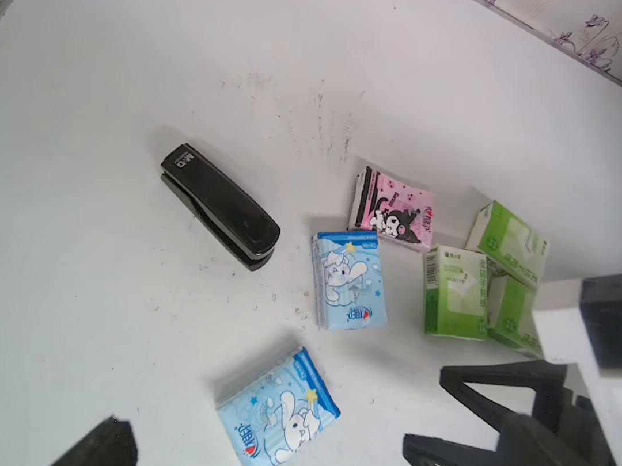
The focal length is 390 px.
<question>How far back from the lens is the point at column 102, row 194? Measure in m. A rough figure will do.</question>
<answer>0.30 m</answer>
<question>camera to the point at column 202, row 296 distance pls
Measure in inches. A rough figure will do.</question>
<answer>12 in</answer>
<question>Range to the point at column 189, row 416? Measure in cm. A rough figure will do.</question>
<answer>29 cm</answer>
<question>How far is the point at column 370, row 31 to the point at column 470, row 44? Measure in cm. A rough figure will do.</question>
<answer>14 cm</answer>
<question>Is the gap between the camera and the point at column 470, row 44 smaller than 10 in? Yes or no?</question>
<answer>no</answer>
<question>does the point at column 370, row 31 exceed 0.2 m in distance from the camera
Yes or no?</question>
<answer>yes</answer>
